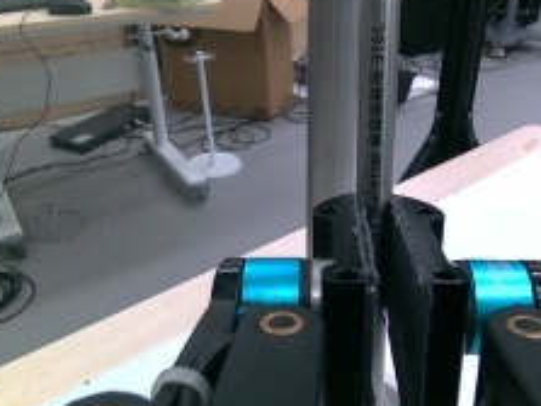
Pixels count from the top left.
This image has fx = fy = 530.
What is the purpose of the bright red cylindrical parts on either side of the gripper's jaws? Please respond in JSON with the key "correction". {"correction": "The cylindrical parts on either side of the jaws are bright blue, not red, and their purpose cannot be determined from the photo."}
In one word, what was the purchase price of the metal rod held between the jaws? Unknown
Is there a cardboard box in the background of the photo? Yes, there is.
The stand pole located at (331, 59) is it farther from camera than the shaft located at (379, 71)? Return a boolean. True
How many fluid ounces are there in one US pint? There are 16 US fluid ounces in one US pint.
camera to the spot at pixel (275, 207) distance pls 1.78 m
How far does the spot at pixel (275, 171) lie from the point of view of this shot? 2.00 m
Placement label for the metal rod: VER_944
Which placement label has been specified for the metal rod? The placement label specified for the metal rod is VER_944.
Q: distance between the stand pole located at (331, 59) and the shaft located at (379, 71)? 0.07 m
